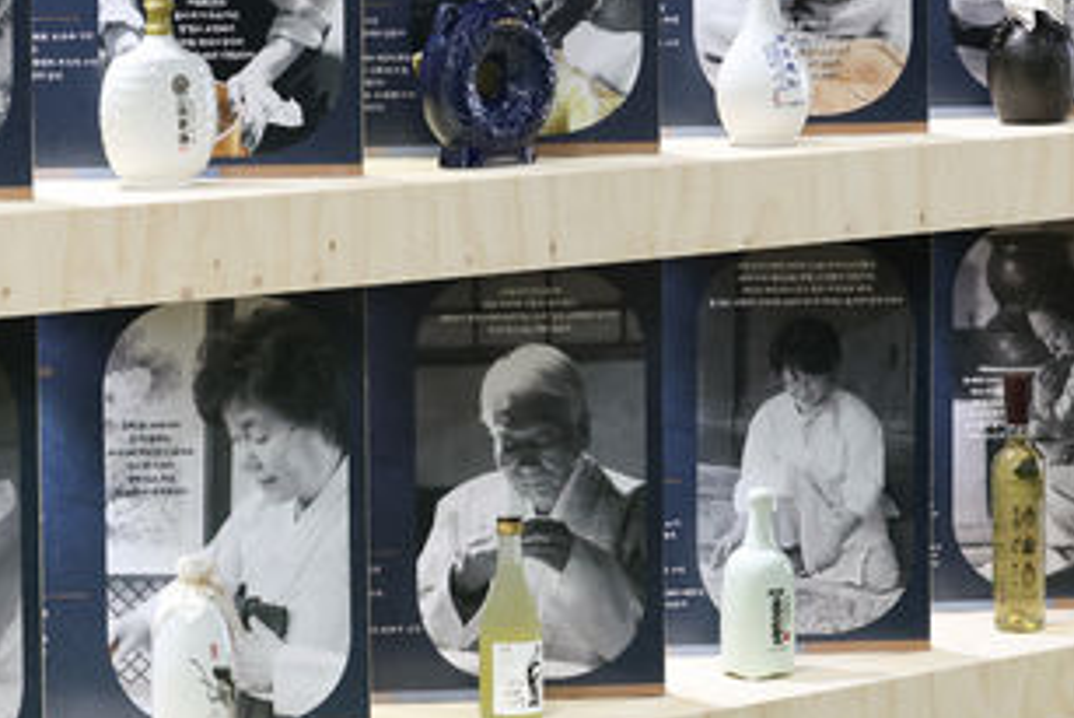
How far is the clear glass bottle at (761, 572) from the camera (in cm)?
303.9
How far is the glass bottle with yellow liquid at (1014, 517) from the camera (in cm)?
324.0
